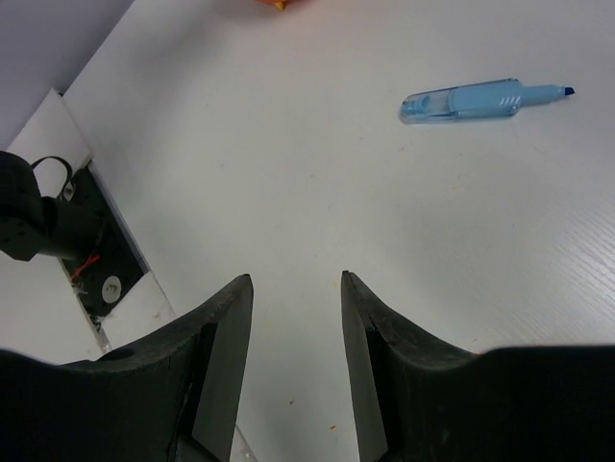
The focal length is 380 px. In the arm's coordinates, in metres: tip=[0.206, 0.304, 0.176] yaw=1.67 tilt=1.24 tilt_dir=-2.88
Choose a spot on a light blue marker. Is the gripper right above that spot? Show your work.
Light blue marker: at (498, 98)
Where the gripper would land: (393, 320)
Gap right in the picture: about 0.093 m
Gap up in the picture: about 0.145 m
Picture right, in the arm's axes = (cos(yaw), sin(yaw)) = (cos(1.67), sin(1.67)) = (-0.099, 0.995)
Picture up, in the arm's axes = (-sin(yaw), cos(yaw)) = (-0.995, -0.099)
Move = gap right * picture right + gap up * picture up = 0.093 * (-0.099, 0.995) + 0.145 * (-0.995, -0.099) = (-0.153, 0.078) m
Target = tip + move = (0.206, 0.304) + (-0.153, 0.078) = (0.053, 0.382) m
Length of the move = sqrt((-0.153)^2 + 0.078^2) = 0.172 m
Lined up (within 0.02 m)? 0.172 >= 0.02, so no
